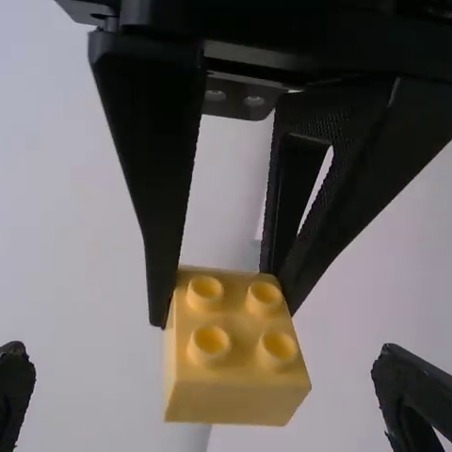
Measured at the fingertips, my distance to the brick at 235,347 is 1.7 cm.
